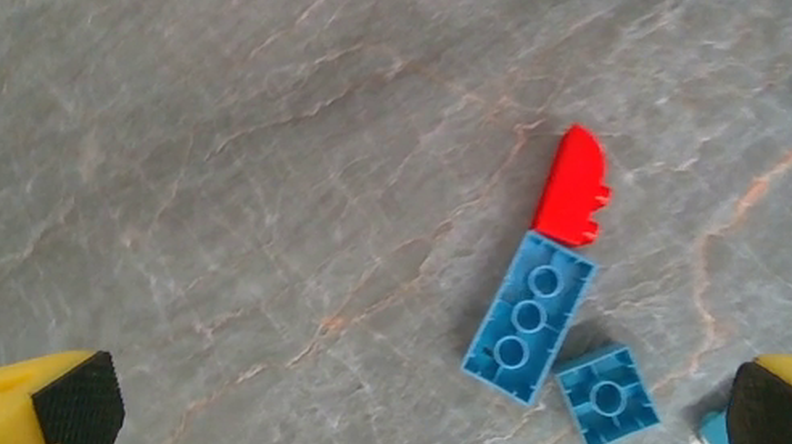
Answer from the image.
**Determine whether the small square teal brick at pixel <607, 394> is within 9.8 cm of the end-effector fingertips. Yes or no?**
No.

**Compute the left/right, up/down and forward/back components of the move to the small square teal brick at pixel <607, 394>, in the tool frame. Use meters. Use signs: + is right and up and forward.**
[0.074, -0.128, 0.118]

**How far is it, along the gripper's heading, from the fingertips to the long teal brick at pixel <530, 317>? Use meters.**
0.138

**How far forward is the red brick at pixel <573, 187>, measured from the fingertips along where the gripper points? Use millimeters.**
157

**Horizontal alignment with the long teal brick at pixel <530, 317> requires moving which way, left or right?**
right

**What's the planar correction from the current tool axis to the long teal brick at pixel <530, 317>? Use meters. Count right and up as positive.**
[0.044, -0.106]

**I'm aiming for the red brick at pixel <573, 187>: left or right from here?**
right

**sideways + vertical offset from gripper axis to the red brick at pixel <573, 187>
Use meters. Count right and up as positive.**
[0.060, -0.054]

